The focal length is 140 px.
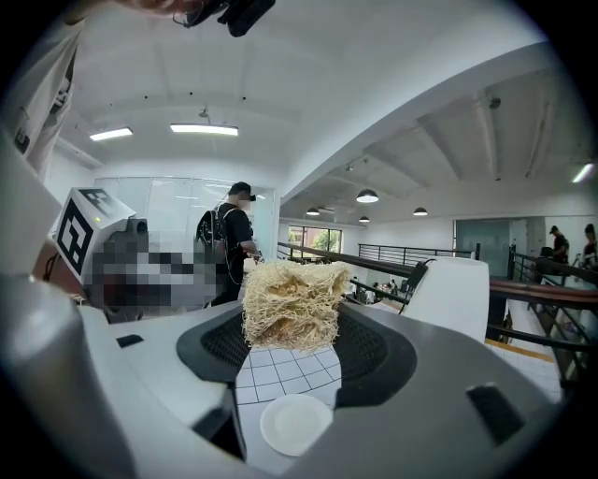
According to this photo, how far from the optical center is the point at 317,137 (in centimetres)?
197.8

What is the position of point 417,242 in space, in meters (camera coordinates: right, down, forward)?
(5.221, 0.277, 5.034)

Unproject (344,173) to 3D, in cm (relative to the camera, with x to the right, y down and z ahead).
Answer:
(166.9, -217.0, 453.8)

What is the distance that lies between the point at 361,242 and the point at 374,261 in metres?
7.331

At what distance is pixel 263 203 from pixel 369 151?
3.187 metres

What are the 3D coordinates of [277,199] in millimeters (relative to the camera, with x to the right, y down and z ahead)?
(-472, -960, 3641)

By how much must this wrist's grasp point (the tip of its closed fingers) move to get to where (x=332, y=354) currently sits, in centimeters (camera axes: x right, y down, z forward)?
(13.4, 35.9, 29.9)

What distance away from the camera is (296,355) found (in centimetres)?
40.4

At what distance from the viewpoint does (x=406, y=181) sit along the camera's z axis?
4.266 meters

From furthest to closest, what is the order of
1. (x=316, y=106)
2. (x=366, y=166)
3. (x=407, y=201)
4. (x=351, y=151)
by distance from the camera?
(x=407, y=201) > (x=366, y=166) > (x=316, y=106) > (x=351, y=151)

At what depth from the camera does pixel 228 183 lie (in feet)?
10.354

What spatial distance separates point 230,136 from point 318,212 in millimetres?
4043

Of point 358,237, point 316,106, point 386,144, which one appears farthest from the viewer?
point 358,237

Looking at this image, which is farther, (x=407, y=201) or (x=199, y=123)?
(x=407, y=201)

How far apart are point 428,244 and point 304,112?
637.9 centimetres

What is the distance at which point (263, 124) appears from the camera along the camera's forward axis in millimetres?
2631

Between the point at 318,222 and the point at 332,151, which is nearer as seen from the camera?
the point at 332,151

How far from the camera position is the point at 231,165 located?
3129 millimetres

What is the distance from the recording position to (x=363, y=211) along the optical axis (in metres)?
6.822

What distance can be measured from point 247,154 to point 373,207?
251.87 inches

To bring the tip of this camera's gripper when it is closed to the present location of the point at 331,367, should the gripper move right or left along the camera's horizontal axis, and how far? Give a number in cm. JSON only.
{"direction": "right", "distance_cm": 11.8}

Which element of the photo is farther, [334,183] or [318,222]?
[318,222]

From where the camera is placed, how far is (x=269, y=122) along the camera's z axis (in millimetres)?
2563

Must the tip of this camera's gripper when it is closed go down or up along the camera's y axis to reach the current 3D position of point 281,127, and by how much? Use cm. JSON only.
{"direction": "up", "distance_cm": 249.3}

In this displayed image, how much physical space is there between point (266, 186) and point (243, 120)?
1.643 meters

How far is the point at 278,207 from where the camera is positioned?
3.692m

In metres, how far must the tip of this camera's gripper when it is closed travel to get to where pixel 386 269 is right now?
1.088
